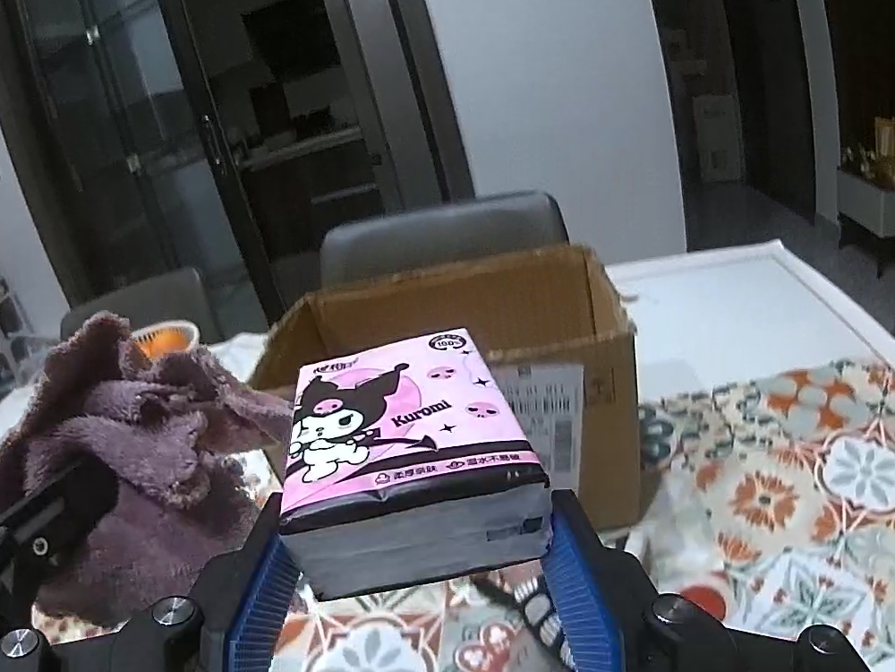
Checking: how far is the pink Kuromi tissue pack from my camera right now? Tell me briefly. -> It's roughly 0.112 meters from the lens.
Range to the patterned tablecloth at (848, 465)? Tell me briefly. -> Roughly 0.315 meters from the viewpoint.
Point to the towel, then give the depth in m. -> (124, 441), 0.141 meters
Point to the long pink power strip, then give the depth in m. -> I'd need a view that shows the long pink power strip, and this one doesn't.
